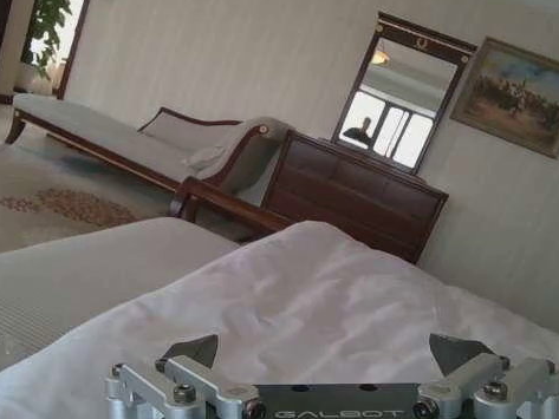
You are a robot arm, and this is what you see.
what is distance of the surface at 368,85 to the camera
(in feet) 11.2
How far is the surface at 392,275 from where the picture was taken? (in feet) 4.3
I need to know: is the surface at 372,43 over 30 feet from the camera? no
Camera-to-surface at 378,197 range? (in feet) 9.9
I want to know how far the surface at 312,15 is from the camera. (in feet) 11.5
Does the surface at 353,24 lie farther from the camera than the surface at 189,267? yes
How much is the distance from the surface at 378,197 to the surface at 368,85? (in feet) 2.9
